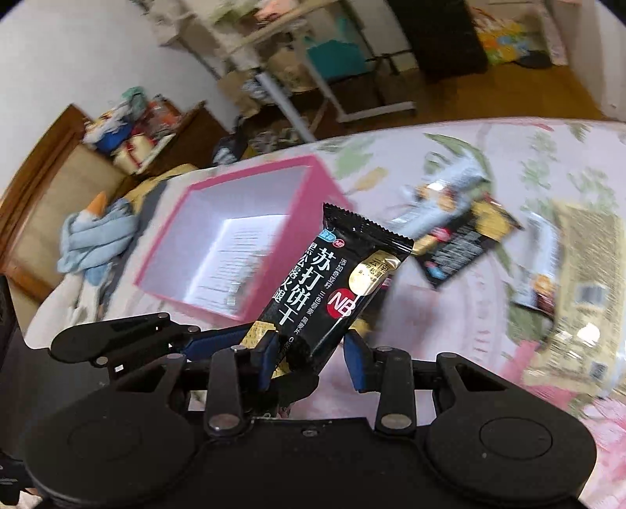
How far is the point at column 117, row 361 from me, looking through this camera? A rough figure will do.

12 cm.

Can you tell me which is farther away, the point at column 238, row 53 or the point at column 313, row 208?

The point at column 238, row 53.

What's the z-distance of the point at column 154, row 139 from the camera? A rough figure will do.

116 cm.

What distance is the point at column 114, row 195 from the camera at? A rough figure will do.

109 cm.

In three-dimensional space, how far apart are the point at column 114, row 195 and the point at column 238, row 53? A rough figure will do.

88 cm.

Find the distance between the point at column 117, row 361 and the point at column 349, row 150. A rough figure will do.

45 cm.

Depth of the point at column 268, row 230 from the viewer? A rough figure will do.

46 cm.

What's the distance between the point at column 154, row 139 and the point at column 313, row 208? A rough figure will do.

126 cm.

